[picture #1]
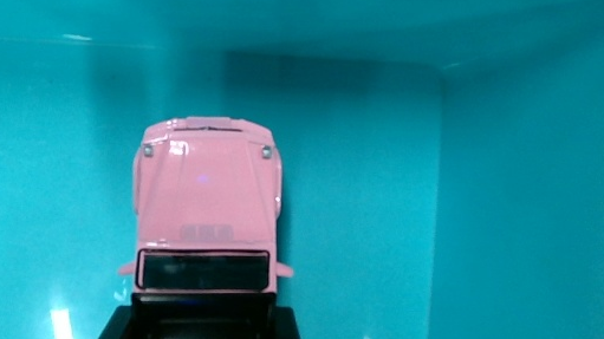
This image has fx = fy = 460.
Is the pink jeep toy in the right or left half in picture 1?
left
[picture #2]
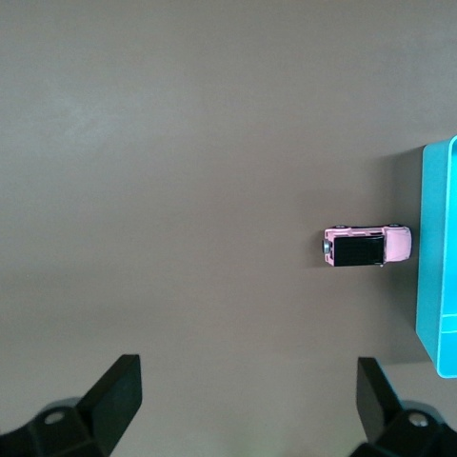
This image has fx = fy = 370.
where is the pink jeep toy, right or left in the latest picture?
right
